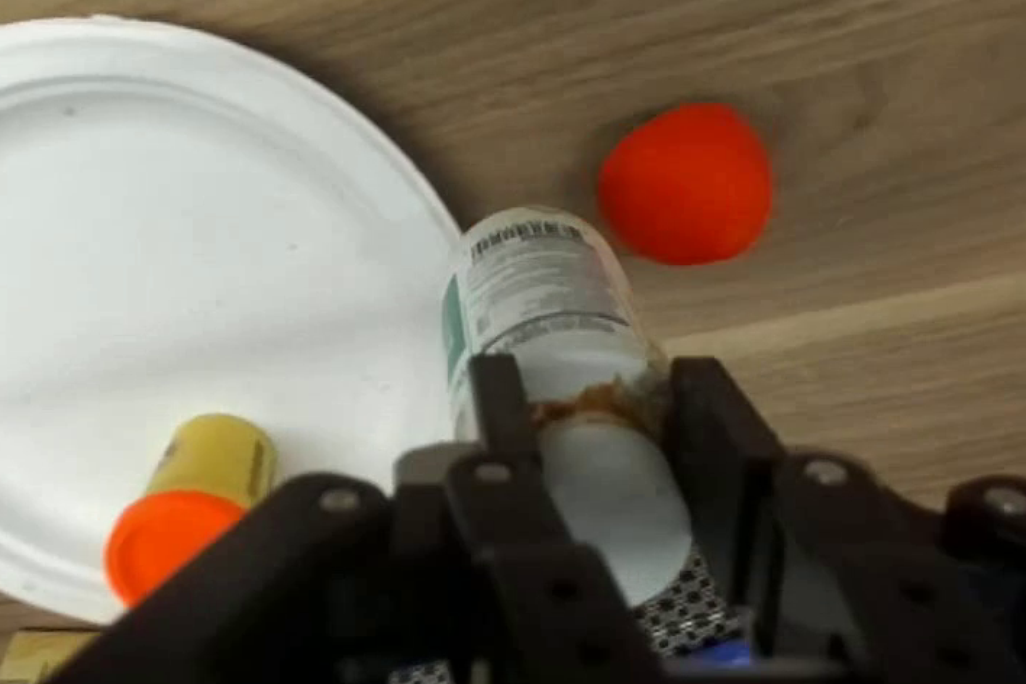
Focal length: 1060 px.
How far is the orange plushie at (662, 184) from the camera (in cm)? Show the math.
Real span ≈ 4.7 cm
Opposite edges: (597, 184), (773, 184)
Span in pixels = 773 - 597 = 176 px
Distance = focal length × real span / span in pixels = 1060 × 4.7 / 176 = 28.3 cm
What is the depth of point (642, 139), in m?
0.284
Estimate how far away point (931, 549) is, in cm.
10.4
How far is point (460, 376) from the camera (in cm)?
19.6
